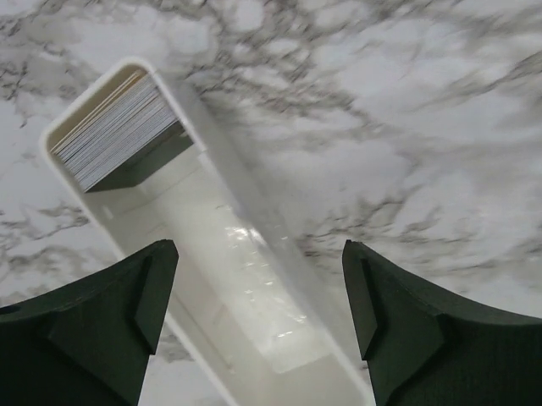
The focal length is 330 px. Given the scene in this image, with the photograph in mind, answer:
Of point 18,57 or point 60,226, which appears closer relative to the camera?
point 18,57

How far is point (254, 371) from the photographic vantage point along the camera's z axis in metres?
0.287

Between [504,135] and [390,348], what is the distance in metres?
0.194

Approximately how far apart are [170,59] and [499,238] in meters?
0.270

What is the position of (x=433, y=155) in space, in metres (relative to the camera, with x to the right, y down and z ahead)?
(0.110, -0.036, 0.227)

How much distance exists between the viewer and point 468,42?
20.5 cm

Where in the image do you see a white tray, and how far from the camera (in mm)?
(222, 245), 275 mm

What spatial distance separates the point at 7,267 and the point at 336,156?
1.091ft

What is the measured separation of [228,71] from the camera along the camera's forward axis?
0.771ft

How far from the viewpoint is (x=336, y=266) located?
0.262m

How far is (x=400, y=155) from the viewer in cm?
23.1

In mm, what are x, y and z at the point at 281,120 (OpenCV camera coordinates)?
(5, -62, 238)

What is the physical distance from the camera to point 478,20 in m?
0.201

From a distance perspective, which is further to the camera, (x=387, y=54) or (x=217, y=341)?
(x=217, y=341)

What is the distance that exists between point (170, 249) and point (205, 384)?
239 mm

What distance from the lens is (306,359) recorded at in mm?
292

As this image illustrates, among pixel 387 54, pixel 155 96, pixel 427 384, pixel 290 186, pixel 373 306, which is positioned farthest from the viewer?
pixel 290 186

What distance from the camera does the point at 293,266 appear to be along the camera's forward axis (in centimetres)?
23.9
